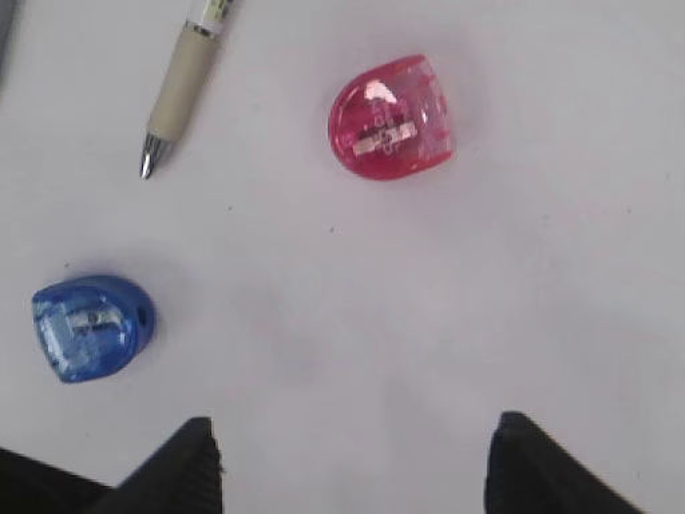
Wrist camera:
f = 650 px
(1) With pixel columns counted from the left edge, is the centre column minus the blue sharpener's column negative or positive?
Solution: Positive.
(2) For a grab at the centre of this view, which way should the robot correct to get the blue sharpener, left or right?
Solution: Left.
